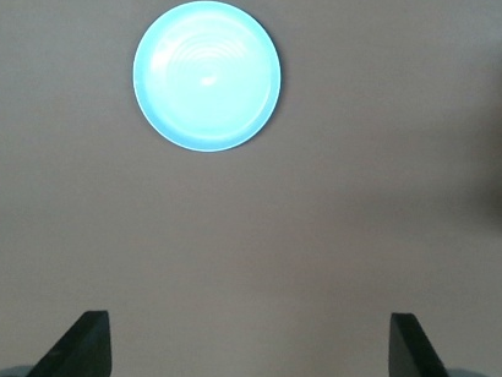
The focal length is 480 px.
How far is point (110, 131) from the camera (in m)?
0.622
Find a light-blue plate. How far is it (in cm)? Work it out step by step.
Position in the image: (206, 60)
Edges: (206, 1), (206, 151)
Size in the image = 151 - 1 = 150 px
Physical size ≈ 18.4 cm
Distance = focal length × physical size / size in the image = 480 × 18.4 / 150 = 58.9 cm
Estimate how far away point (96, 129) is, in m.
0.622
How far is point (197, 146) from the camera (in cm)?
60.5
